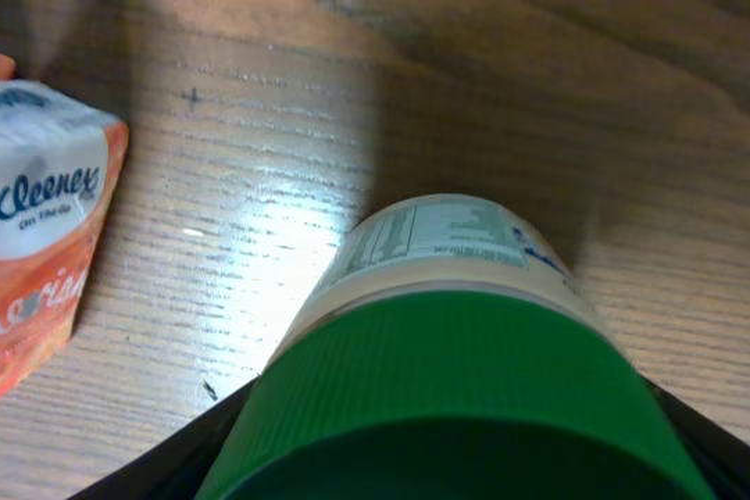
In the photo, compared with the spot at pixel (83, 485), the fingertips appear higher.
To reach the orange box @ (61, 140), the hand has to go left.
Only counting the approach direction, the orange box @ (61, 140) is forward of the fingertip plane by 0.020 metres.
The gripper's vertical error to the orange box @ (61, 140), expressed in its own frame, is 0.053 metres up.
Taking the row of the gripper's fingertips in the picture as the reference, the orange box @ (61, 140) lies above it.
